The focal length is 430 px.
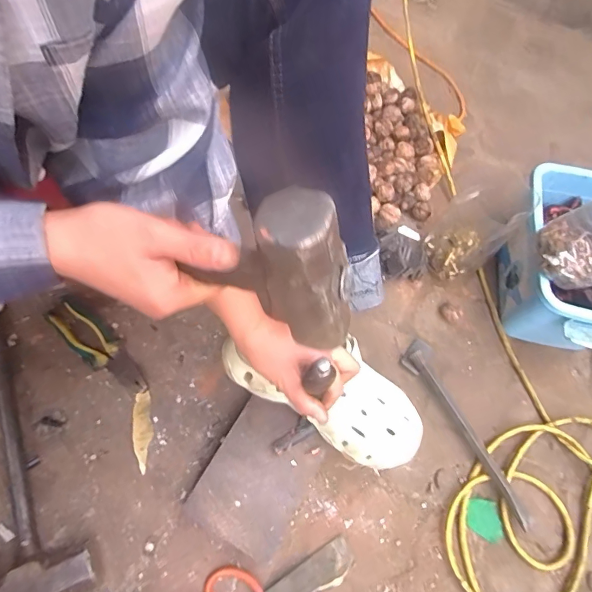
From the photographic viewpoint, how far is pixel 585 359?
2.297ft

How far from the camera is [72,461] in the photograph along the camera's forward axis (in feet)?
1.812

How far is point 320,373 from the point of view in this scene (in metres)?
0.375

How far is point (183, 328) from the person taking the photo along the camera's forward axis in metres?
0.653

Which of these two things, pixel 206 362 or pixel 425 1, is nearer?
pixel 206 362

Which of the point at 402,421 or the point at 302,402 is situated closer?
the point at 302,402

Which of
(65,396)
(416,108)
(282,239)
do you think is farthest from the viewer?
(416,108)

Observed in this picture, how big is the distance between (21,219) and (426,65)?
104.6 cm

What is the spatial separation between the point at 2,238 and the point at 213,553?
0.443 m

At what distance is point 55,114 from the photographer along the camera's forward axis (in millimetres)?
260

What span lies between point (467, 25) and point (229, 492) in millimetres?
1261

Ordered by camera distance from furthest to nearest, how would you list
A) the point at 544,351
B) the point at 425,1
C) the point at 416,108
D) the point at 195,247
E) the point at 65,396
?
the point at 425,1, the point at 416,108, the point at 544,351, the point at 65,396, the point at 195,247

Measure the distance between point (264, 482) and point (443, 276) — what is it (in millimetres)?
438

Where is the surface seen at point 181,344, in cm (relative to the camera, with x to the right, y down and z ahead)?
(-16.9, 7.2, 63.9)

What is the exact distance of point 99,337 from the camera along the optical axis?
61.3 centimetres

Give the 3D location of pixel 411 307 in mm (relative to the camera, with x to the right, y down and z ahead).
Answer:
(194, 19, 728)

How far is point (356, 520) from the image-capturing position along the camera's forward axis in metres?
0.558

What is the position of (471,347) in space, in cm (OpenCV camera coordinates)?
(28.0, 8.3, 69.4)

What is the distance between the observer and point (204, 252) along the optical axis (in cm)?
26.7

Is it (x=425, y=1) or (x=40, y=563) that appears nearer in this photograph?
(x=40, y=563)

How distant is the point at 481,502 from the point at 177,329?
0.487m

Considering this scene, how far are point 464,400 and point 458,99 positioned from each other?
2.276 feet

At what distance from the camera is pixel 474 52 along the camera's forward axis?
43.22 inches
